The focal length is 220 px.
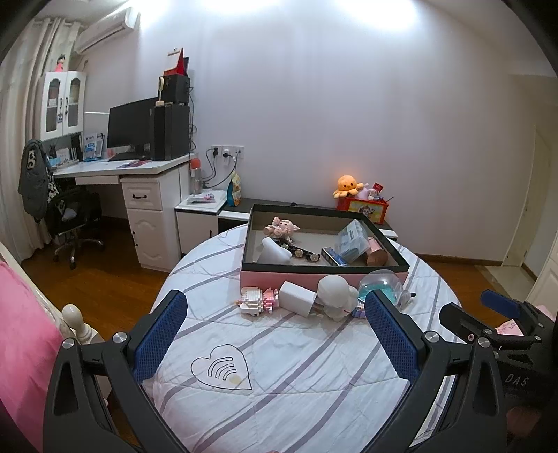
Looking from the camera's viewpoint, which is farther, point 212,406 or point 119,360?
point 212,406

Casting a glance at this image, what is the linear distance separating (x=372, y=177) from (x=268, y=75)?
1.063 m

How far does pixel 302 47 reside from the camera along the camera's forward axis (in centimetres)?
109.5

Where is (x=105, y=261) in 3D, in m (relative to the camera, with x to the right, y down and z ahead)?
(-1.328, 0.256, 1.303)

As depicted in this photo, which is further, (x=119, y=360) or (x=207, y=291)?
(x=207, y=291)

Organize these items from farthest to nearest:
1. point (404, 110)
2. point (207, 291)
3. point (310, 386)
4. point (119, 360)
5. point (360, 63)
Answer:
point (404, 110) > point (360, 63) > point (207, 291) > point (310, 386) > point (119, 360)

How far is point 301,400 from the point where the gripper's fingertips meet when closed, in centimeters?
15.0

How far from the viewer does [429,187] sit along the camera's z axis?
1.437 metres

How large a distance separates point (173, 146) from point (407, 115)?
1.685 meters

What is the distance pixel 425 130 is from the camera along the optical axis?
1.242 m

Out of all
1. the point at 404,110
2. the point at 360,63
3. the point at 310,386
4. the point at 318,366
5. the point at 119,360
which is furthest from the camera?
the point at 404,110

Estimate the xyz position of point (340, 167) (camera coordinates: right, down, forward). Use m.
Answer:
(0.480, -0.448, 1.458)

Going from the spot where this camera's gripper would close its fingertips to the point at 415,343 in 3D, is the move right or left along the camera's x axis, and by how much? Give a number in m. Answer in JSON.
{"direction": "right", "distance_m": 0.053}

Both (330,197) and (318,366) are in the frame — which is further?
(330,197)

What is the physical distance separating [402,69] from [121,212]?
279.4cm

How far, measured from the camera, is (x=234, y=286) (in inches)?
12.79

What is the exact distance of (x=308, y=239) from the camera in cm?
47.5

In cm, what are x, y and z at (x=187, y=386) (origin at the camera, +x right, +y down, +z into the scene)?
(-9.2, 16.6, 16.8)

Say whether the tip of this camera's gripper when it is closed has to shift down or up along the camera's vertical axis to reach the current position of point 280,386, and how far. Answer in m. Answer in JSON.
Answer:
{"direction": "down", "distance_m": 0.132}

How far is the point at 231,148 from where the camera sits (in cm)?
145.5

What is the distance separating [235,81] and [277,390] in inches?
64.25

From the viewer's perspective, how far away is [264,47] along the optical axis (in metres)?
1.112

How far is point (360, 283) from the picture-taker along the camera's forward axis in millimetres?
300

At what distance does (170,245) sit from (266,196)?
77.5cm

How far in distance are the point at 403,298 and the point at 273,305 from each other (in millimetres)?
215

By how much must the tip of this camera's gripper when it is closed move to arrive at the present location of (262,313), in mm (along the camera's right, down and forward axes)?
(-15, 82, 152)

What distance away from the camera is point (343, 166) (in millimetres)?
1454
